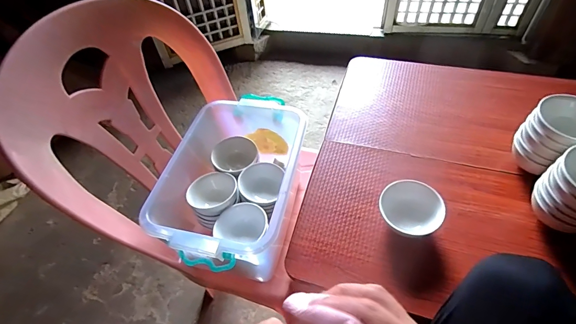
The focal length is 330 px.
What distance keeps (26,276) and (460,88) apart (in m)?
1.337

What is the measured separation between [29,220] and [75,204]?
38.52 inches

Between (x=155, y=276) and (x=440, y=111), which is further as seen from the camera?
(x=155, y=276)

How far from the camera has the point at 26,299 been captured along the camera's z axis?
1.013m

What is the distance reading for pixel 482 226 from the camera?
1.811 feet

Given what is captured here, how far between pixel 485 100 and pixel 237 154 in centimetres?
54.9

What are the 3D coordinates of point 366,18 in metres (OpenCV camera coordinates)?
(0.369, -0.670, 1.562)

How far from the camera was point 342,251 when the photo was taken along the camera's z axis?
545mm

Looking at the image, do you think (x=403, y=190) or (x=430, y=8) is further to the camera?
(x=430, y=8)

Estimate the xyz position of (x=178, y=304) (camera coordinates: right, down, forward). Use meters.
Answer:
(-0.340, 0.441, 1.034)

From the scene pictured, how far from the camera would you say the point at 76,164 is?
131.2cm

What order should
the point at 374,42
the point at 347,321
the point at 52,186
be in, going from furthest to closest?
the point at 374,42, the point at 52,186, the point at 347,321

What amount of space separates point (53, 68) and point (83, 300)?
816 millimetres

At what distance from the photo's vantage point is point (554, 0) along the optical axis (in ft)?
4.037

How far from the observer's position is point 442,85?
77.4 centimetres

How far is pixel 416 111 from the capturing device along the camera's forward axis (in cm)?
71.4

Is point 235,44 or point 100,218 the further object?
point 235,44

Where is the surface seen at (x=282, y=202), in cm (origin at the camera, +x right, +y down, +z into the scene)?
(-0.9, 6.5, 53.4)

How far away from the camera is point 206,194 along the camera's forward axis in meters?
0.654

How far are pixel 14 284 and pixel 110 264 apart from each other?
10.37 inches

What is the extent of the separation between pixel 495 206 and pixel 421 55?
117.6 cm

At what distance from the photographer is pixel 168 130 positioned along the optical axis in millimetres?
713

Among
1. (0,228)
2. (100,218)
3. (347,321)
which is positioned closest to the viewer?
(347,321)
